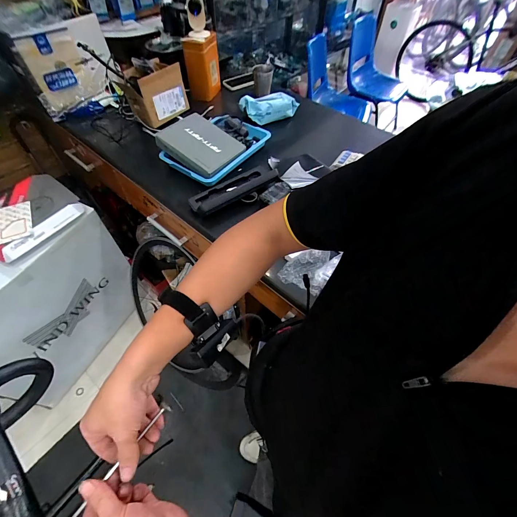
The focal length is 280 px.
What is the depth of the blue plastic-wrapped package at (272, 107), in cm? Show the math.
Edge pixels: (240, 110), (299, 104)
Actual size ≈ 22.4 cm
Size in pixels = √((299 - 240)² + (110 - 104)²) = 59 px
Depth = focal length × actual size / size in pixels = 280 × 22.4 / 59 = 106.3 cm
